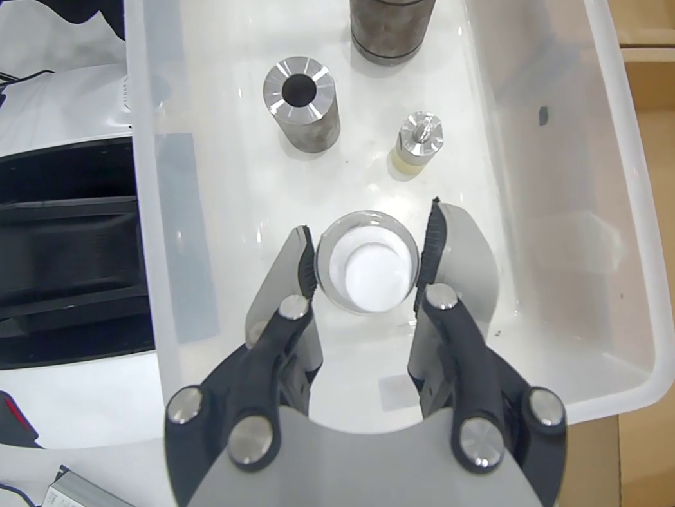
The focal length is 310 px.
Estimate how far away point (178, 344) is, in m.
0.108
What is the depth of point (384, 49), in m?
0.193
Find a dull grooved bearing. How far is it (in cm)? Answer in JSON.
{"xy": [395, 11], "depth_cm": 16.1}
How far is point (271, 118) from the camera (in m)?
0.210
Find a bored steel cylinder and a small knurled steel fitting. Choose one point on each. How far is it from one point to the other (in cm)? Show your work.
Bored steel cylinder: at (304, 113), depth ≈ 16.0 cm
Small knurled steel fitting: at (419, 147), depth ≈ 16.7 cm
Difference in the image plane ≈ 6.3 cm
Depth difference = 16.7 − 16.0 = 0.7 cm
Straight-line distance = √(difference in the image plane² + depth difference²) = √(6.3² + 0.7²) = 6.3 cm
